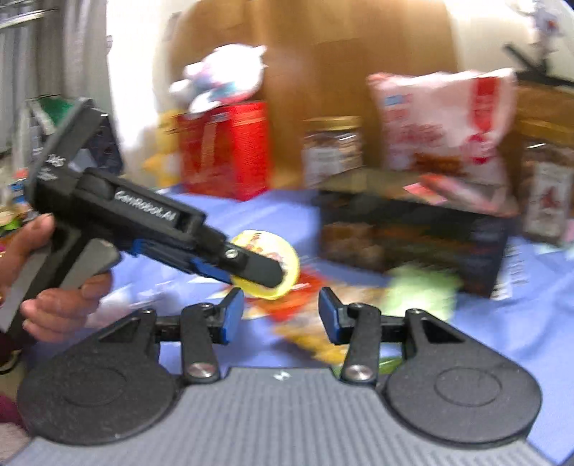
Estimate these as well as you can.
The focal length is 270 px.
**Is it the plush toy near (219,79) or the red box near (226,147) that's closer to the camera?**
Should be the plush toy.

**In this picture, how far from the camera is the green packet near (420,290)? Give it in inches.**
It's about 7.3 inches away.

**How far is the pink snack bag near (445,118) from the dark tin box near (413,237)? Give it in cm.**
I get 21.3 centimeters.

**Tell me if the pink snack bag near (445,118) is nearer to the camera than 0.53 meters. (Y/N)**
Y.

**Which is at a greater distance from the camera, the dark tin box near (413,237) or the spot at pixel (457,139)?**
The spot at pixel (457,139) is more distant.

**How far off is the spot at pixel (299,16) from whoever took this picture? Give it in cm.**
39.3 centimeters.

